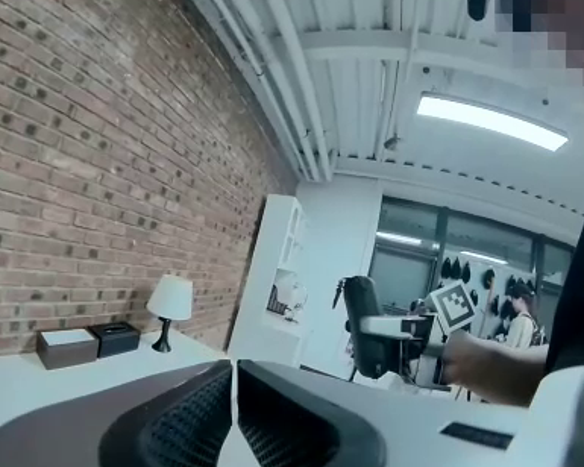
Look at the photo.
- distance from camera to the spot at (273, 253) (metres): 2.04
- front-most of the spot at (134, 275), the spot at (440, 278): spot at (134, 275)
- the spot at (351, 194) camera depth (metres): 3.24
